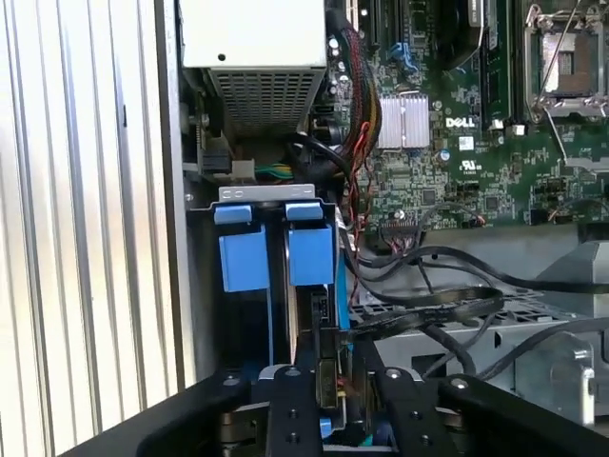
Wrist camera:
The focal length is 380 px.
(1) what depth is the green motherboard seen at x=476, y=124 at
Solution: about 0.327 m
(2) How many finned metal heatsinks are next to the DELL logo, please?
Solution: One
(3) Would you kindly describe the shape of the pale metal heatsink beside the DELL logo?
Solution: It is roughly square with straight parallel fins.
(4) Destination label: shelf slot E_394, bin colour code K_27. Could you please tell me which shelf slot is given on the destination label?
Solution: E_394
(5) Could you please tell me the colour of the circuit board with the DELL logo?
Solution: Green
